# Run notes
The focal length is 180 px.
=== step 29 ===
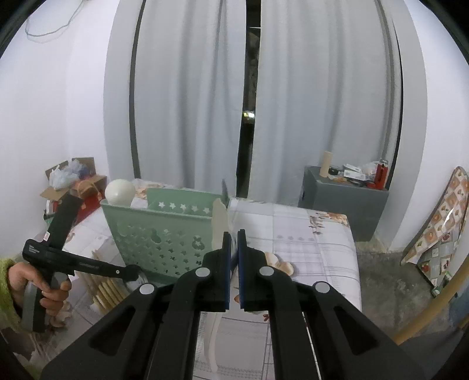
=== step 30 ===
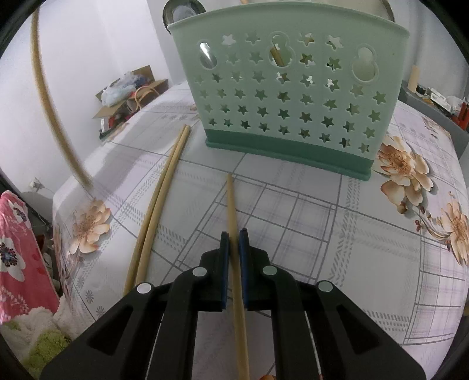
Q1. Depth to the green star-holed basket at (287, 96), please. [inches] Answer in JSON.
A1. {"result_in": 4.8}

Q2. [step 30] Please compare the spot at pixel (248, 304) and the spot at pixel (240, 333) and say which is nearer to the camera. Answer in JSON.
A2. {"result": "spot at pixel (248, 304)"}

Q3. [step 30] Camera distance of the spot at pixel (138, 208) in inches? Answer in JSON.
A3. {"result_in": 6.7}

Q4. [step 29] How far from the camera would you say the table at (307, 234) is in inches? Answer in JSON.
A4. {"result_in": 15.4}

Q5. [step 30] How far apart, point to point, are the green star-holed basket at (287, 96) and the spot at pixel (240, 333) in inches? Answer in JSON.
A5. {"result_in": 6.8}

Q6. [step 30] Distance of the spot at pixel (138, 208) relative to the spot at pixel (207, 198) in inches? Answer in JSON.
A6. {"result_in": 3.1}

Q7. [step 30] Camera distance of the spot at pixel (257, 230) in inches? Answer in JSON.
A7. {"result_in": 5.3}

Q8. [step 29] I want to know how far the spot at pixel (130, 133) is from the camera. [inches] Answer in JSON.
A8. {"result_in": 49.2}

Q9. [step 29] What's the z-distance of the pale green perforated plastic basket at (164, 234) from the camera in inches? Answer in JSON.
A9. {"result_in": 8.2}

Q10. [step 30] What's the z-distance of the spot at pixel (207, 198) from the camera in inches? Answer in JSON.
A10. {"result_in": 6.3}

